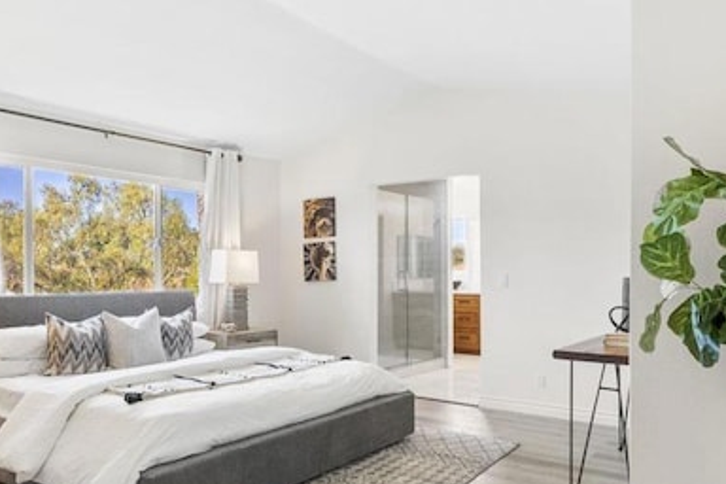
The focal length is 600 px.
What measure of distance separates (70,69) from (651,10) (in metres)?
3.63

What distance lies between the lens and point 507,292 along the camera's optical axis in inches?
202

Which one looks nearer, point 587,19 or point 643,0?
point 643,0

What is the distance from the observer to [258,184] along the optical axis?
6.55 m

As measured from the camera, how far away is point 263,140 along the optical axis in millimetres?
6191

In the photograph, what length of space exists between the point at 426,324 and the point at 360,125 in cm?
245

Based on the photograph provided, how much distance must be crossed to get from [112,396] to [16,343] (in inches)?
47.0

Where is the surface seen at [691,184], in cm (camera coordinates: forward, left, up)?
(181, -98, 17)

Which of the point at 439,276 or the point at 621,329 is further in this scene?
the point at 439,276

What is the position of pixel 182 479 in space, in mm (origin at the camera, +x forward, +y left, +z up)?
(2579, 803, -1057)

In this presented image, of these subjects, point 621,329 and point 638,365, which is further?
point 621,329

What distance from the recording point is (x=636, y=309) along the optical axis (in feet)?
8.27

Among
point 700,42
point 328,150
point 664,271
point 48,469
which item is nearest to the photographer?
point 664,271

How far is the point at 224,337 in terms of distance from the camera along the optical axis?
536 centimetres

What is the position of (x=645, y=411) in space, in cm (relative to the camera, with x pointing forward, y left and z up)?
(246, -118, -71)

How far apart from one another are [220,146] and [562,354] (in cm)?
419

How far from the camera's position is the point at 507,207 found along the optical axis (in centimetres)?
518

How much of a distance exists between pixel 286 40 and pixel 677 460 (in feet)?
11.9

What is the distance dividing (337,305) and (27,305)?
118 inches

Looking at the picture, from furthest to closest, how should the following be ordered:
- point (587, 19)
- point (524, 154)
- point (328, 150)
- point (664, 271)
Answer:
point (328, 150), point (524, 154), point (587, 19), point (664, 271)

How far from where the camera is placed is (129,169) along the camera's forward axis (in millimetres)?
5356

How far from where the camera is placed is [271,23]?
13.7 ft

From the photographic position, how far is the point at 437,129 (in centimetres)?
563
